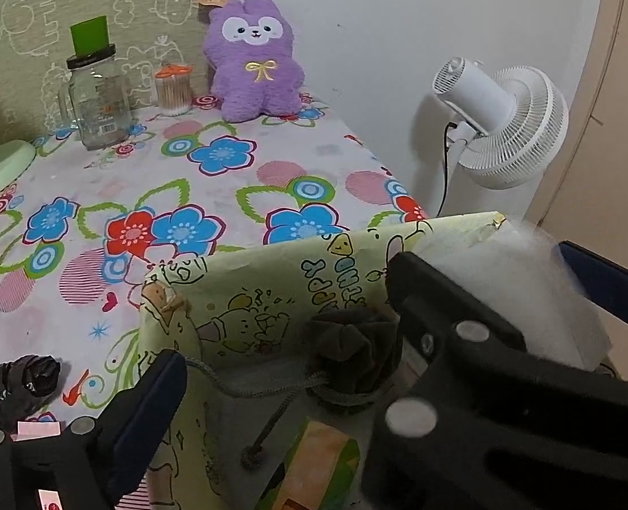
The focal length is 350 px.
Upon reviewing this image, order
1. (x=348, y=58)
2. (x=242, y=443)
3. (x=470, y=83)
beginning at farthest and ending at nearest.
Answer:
(x=348, y=58), (x=470, y=83), (x=242, y=443)

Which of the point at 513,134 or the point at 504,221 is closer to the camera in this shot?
the point at 504,221

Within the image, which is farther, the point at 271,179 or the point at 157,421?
the point at 271,179

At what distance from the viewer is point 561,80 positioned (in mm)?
772

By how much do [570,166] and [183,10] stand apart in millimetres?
1144

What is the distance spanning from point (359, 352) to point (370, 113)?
652 mm

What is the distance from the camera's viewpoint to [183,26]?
454mm

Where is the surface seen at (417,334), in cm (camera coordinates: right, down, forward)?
(2.5, 2.0, 8.2)

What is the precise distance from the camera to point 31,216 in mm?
311

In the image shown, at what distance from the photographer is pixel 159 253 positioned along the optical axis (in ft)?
0.921

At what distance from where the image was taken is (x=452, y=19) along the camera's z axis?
1.910ft

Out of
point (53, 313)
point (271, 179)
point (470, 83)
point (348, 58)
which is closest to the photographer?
point (53, 313)

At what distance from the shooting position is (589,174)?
824mm

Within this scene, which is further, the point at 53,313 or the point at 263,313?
the point at 53,313

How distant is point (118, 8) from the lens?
0.387 meters

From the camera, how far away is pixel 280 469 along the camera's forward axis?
0.123 m

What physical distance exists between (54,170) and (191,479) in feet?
1.522

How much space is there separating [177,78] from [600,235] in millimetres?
1192

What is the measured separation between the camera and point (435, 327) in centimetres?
7.6

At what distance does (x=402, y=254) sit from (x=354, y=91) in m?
0.644

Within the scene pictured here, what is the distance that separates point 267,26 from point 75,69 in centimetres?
28.0

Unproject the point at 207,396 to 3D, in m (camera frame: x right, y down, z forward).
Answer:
(-0.057, 0.076, 0.171)

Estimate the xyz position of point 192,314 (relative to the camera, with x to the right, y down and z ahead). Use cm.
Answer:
(-5.8, 2.8, 15.8)
